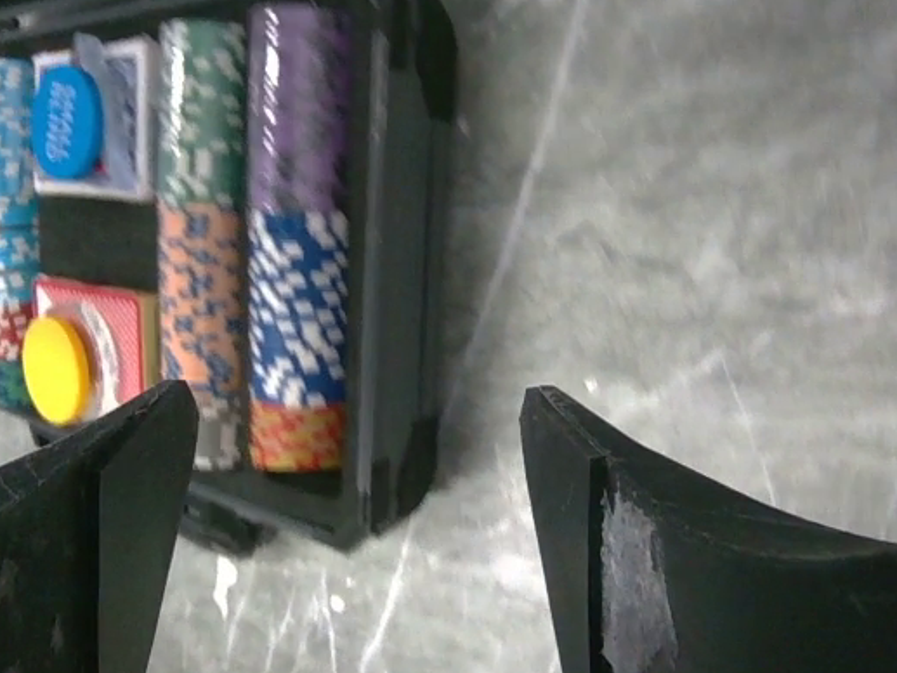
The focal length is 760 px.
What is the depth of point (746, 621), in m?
0.057
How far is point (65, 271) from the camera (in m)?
0.372
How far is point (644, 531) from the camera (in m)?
0.079
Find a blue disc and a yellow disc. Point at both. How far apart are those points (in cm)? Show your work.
Blue disc: pixel (68, 101), depth ≈ 31.7 cm
Yellow disc: pixel (52, 352), depth ≈ 34.0 cm
Difference across the image ≈ 10.9 cm
Depth difference = 34.0 − 31.7 = 2.3 cm
Total distance = √(difference across the image² + depth difference²) = √(10.9² + 2.3²) = 11.1 cm
